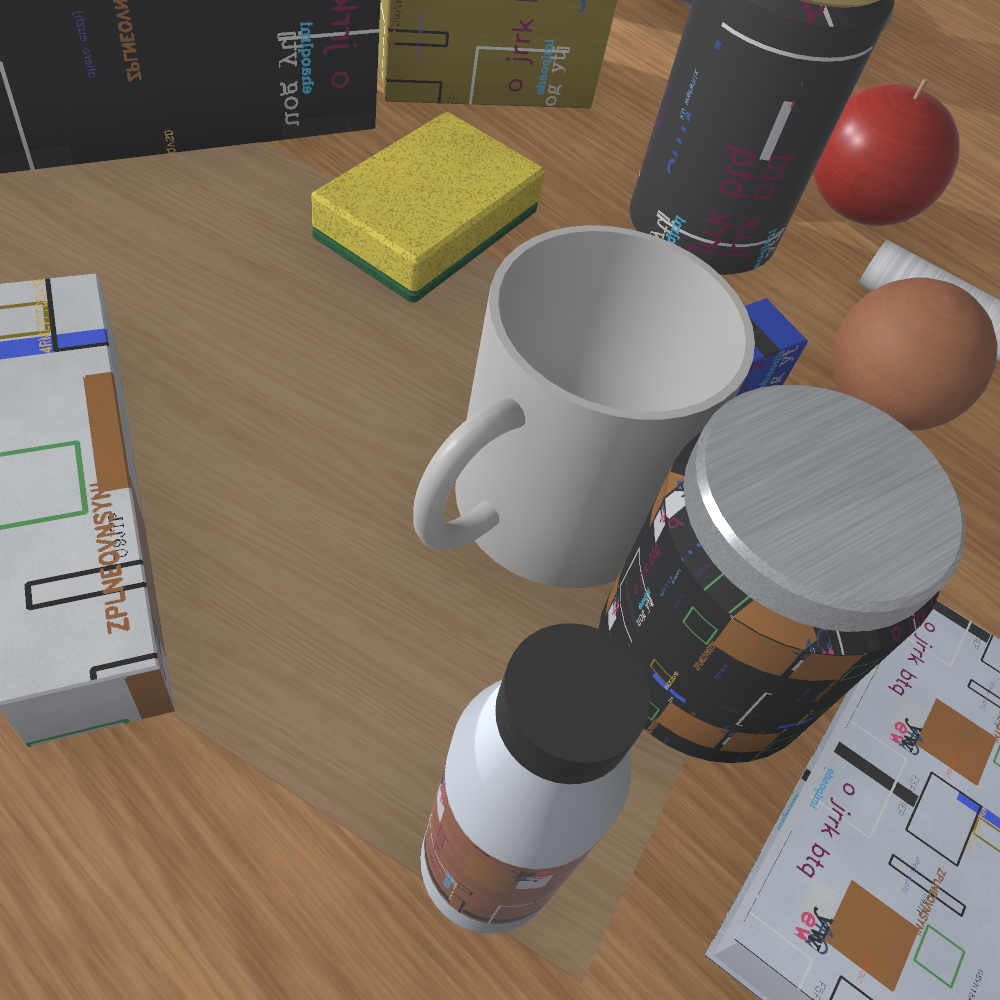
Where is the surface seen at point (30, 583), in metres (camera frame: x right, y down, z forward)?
(-0.145, 0.026, 0.289)

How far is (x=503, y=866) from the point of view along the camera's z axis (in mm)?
222

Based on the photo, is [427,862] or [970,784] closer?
[427,862]

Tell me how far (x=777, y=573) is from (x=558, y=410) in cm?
8.2

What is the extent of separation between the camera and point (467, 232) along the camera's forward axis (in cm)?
43.4

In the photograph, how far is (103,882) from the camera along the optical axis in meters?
0.277

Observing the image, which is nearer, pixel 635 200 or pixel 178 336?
pixel 178 336

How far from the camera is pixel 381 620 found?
338 mm

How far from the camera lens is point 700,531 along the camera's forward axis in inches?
10.05

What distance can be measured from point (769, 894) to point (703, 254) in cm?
30.1

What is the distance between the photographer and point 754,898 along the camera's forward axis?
0.287 m

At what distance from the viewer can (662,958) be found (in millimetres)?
288

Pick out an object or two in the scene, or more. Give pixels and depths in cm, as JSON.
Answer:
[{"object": "ball", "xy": [916, 351], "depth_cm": 38.3}, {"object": "sponge", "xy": [426, 205], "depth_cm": 43.4}]

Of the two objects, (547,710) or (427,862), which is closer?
(547,710)

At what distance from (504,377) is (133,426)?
0.549 ft

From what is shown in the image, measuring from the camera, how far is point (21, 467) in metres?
0.313

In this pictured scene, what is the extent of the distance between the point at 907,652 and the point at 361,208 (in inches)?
11.60

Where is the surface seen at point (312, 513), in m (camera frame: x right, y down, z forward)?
(-0.072, 0.005, 0.360)
